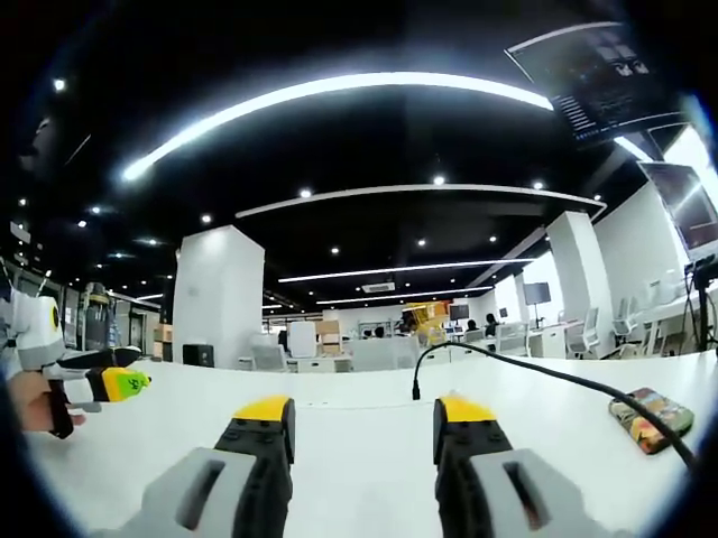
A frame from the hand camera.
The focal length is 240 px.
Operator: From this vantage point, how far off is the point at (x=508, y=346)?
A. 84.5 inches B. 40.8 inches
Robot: A
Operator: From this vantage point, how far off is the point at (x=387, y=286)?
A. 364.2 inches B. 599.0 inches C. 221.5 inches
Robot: C
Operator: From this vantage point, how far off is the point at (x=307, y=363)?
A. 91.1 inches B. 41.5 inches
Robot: A
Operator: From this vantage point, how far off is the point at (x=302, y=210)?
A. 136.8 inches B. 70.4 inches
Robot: A
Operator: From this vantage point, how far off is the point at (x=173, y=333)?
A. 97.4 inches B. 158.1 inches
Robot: A
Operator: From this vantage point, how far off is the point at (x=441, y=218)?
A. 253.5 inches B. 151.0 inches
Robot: B
